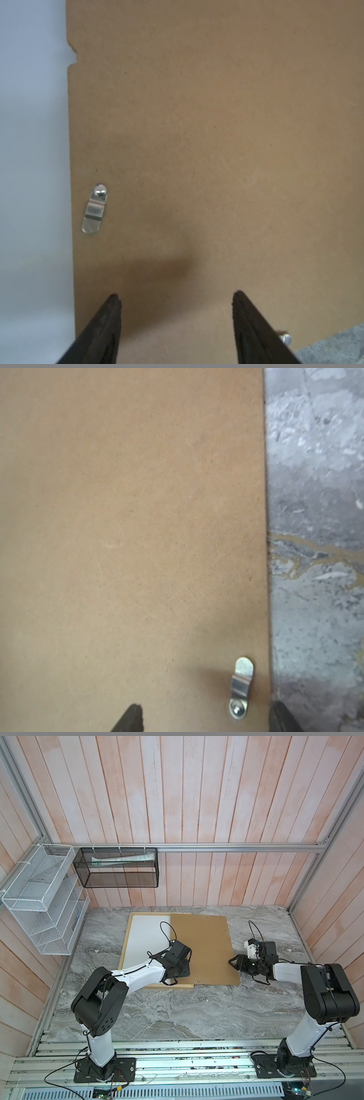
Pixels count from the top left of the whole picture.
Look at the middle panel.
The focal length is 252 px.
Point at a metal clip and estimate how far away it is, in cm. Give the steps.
Position in the image: (240, 688)
Endpoints: (235, 718), (246, 657)
Size in the image = sqrt((246 - 235)^2 + (718 - 657)^2) = 62 px
Actual size ≈ 2.4 cm
Depth = focal length * actual size / size in the image = 252 * 2.4 / 62 = 9.8 cm
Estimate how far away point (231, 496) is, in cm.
11.2
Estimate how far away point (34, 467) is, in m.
0.216
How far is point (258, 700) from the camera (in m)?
0.099
